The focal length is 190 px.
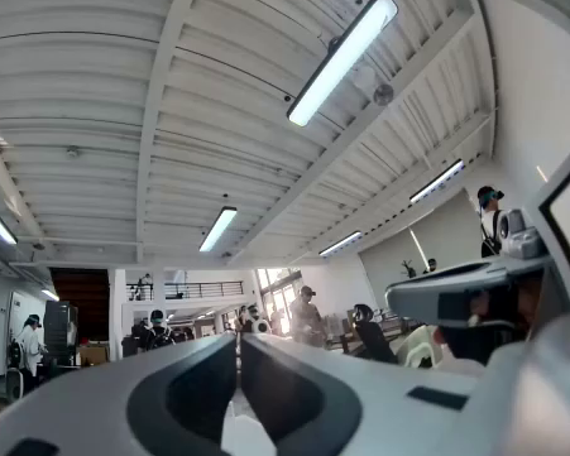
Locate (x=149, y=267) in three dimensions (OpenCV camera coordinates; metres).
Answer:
(-2.525, 0.734, 2.952)

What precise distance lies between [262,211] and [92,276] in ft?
12.052

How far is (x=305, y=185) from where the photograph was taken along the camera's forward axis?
2.486 meters

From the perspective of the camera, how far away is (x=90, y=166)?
1.217m

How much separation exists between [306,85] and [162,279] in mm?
3751

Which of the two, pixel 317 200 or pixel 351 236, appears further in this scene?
pixel 351 236

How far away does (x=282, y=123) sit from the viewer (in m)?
1.776

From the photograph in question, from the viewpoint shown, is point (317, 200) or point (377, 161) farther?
point (317, 200)

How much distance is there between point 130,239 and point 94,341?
220.9 centimetres

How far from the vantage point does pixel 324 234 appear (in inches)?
179.76

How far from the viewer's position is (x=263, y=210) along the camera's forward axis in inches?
117.86

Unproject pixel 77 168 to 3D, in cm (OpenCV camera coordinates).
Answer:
(-198.6, -65.8, 115.3)

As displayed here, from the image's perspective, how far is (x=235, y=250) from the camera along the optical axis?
3687 millimetres

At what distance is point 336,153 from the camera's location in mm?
2145

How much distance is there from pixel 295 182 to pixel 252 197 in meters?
0.627

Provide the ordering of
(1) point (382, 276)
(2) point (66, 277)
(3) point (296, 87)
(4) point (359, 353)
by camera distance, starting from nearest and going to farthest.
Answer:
1. (3) point (296, 87)
2. (4) point (359, 353)
3. (2) point (66, 277)
4. (1) point (382, 276)

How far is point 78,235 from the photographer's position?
1823 mm

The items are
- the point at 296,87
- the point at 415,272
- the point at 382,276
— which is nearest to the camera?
the point at 296,87

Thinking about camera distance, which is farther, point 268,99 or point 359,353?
point 359,353

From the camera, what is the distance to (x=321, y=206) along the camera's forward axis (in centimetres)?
346.0

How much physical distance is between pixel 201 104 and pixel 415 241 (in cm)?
557.4

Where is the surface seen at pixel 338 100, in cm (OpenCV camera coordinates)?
(56.4, -123.9, 172.9)

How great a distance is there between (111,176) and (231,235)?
2.206 metres
